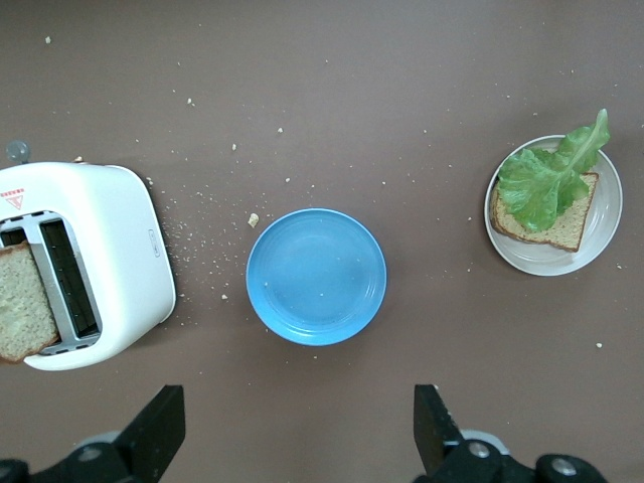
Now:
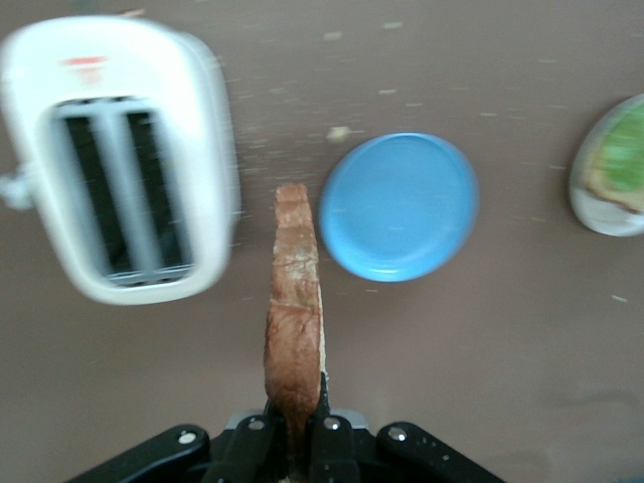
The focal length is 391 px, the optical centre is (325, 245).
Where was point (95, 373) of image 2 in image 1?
hidden
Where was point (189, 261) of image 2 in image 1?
[100, 329]
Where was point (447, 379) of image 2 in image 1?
hidden
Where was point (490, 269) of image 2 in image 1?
[434, 325]
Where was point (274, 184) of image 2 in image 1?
[208, 267]
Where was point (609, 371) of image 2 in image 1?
[629, 437]
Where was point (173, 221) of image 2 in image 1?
[88, 300]
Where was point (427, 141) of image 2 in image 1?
[329, 213]
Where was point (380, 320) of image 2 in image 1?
[333, 387]
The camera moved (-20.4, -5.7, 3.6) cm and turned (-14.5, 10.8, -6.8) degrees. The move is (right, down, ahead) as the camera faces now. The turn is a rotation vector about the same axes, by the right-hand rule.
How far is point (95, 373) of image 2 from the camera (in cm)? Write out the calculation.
In image 1: hidden, so can't triangulate
Estimated depth ≈ 54.1 cm
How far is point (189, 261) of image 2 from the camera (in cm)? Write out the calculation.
In image 1: (100, 329)
Lens distortion: small
Corrected for the turn = (100, 329) rotated by (14.5, -10.8, 6.8) degrees = (-11, 198)
Disparity in x = -11 − 189 = -200 px
Pixels from centre = -11 − 325 = -336 px
Depth = (focal length × move right − pixels from centre × move ahead) ÷ disparity = (391 × (-20.4) − (-336) × 3.6) ÷ (-200) = (-7976.4 − (-1209.6)) ÷ (-200) = -6766.8 ÷ (-200) = 33.8 cm
